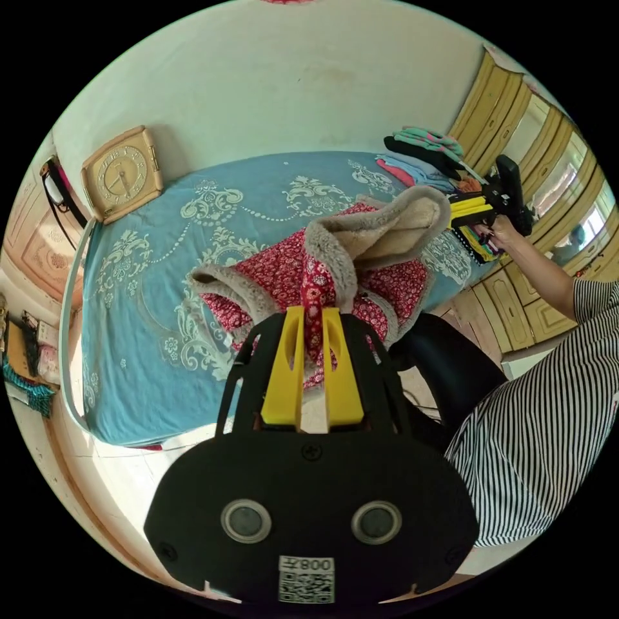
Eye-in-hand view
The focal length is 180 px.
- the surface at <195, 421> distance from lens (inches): 14.0
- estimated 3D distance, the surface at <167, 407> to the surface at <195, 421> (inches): 3.4
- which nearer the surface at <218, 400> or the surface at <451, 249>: surface at <218, 400>
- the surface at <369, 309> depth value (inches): 17.3
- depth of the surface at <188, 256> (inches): 19.4
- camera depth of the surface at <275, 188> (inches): 25.5
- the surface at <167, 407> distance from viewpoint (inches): 13.4
